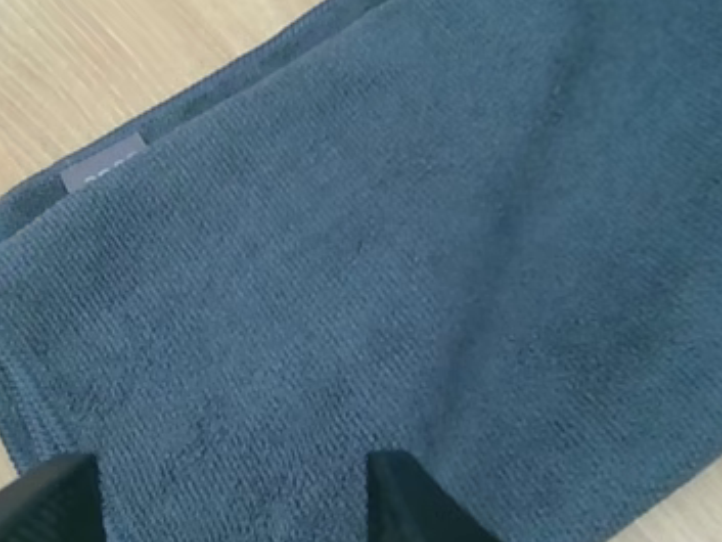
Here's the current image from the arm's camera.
When pixel <473, 144> and pixel <651, 455> are compared by distance to the camera, the closer is pixel <651, 455>.
The towel at <469, 209> appears at a camera distance of twenty-five centimetres.
Measured from the camera, pixel <387, 365> is twenty-two centimetres away.
Pixel <332, 72> has a depth from the camera of twenty-seven centimetres.
From the viewpoint of this photo, pixel <240, 195> is twenty-four centimetres away.
In this image, the depth of pixel <397, 287> is roughly twenty-four centimetres.
